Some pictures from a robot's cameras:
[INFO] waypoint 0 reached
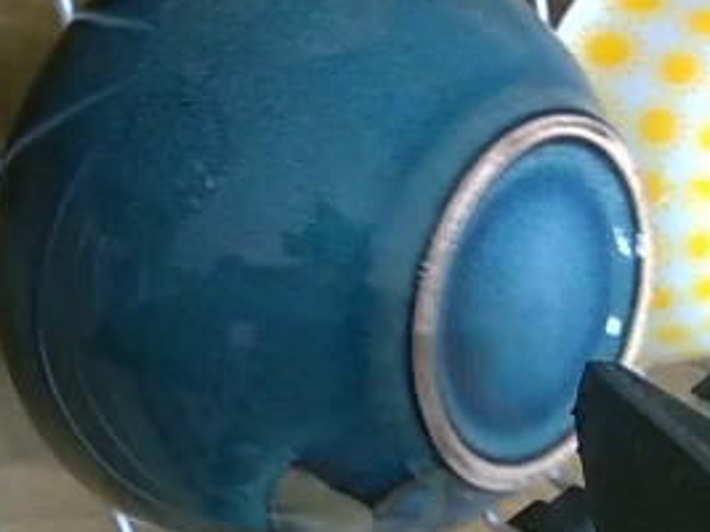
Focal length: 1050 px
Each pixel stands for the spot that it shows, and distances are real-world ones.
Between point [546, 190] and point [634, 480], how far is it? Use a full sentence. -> A string stretched from point [634, 480] to point [546, 190] would measure 2.0 inches.
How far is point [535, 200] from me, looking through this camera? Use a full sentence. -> From where the picture was taken, point [535, 200] is about 6.1 inches away.
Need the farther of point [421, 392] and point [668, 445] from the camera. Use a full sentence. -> Depth comparison of point [421, 392] and point [668, 445]: the farther is point [421, 392].
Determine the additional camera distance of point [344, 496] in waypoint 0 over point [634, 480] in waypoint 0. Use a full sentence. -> Relative to point [634, 480] in waypoint 0, point [344, 496] in waypoint 0 is further back by 1.4 inches.
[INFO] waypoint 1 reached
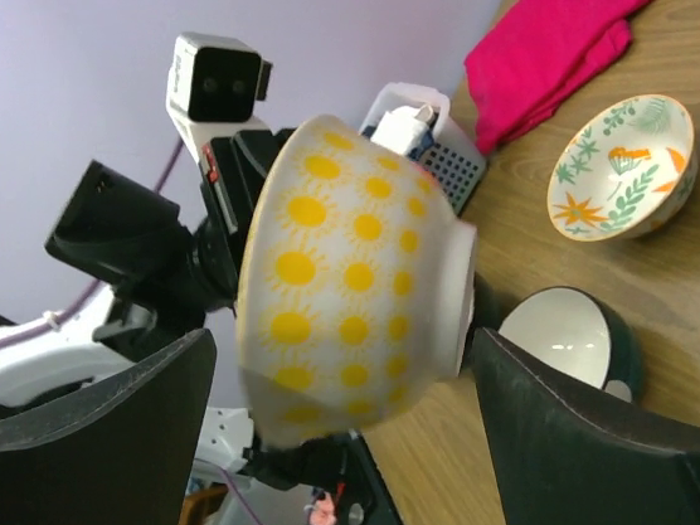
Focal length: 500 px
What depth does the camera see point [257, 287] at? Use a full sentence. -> Seen from the camera, point [257, 287] lies at a depth of 5.1 inches.
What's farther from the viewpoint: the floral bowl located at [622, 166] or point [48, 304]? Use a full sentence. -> Out of the floral bowl located at [622, 166] and point [48, 304], the one further from the camera is point [48, 304].
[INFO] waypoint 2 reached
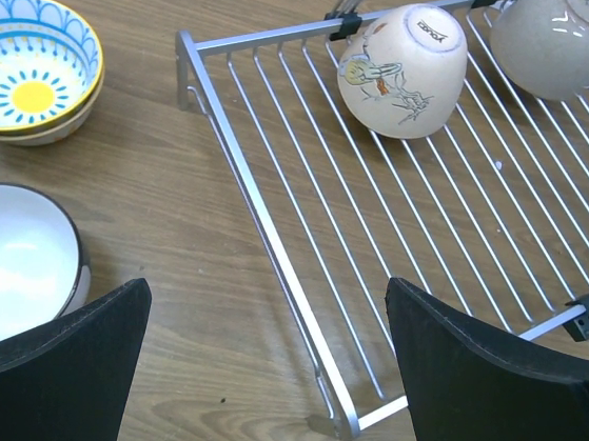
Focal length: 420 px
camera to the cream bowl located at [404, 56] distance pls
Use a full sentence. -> The cream bowl located at [404, 56] sits 12.6 inches from the camera.
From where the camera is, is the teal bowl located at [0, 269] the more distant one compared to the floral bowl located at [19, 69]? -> No
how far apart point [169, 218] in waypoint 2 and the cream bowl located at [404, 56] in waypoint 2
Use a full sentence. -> A straight line from point [169, 218] in waypoint 2 to the cream bowl located at [404, 56] in waypoint 2 would be 8.9 inches long.
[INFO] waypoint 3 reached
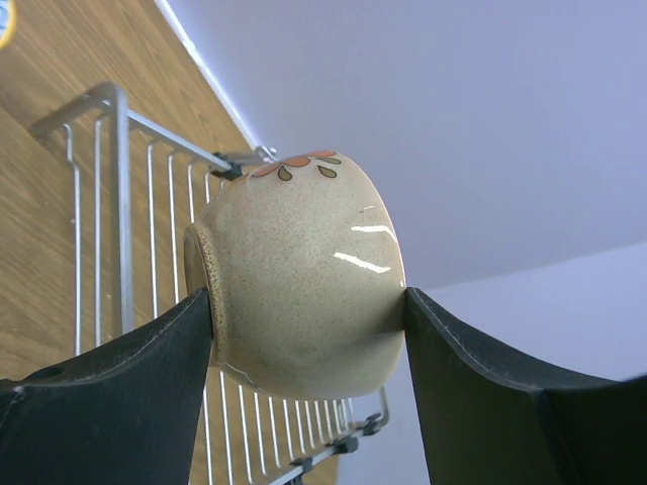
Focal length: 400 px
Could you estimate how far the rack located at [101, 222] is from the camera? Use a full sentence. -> From the lens, the rack located at [101, 222] is about 13.0 inches away.
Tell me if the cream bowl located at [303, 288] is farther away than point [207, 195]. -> No
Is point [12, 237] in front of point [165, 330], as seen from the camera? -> No
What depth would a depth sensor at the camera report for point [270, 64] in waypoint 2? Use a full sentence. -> In camera coordinates, point [270, 64] in waypoint 2 has a depth of 16.5 inches.
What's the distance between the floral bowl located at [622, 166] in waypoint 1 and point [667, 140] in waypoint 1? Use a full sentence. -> The distance of the floral bowl located at [622, 166] in waypoint 1 from point [667, 140] in waypoint 1 is about 1.7 inches.
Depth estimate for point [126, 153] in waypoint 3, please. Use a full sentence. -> The camera sees point [126, 153] in waypoint 3 at a depth of 9.9 inches.
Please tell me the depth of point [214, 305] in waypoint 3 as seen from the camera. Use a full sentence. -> The camera is separated from point [214, 305] in waypoint 3 by 5.3 inches.
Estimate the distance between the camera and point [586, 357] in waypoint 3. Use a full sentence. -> The camera is separated from point [586, 357] in waypoint 3 by 22.3 inches.
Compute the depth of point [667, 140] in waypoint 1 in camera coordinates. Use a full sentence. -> Looking through the camera, point [667, 140] in waypoint 1 is about 14.6 inches away.
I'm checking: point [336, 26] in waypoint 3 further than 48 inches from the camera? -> No
